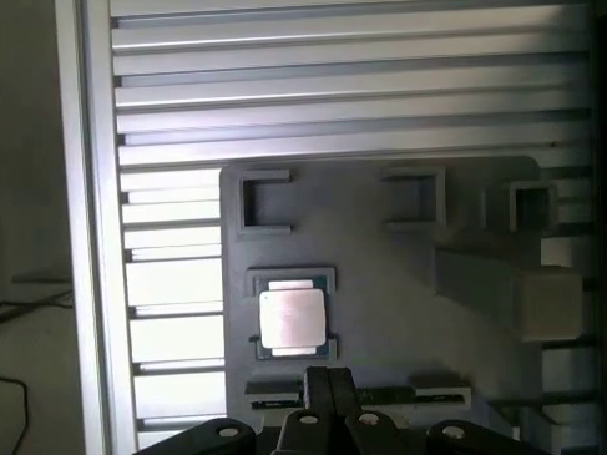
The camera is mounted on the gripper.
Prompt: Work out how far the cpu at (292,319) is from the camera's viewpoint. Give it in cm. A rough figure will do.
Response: 31

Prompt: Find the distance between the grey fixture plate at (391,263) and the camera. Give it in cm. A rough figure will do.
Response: 33

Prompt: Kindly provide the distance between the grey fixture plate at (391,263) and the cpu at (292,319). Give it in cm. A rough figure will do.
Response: 8

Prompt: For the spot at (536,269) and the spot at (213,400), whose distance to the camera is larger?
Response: spot at (213,400)

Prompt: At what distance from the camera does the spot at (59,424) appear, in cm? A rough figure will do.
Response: 113

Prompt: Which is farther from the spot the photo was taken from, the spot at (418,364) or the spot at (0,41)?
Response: spot at (0,41)

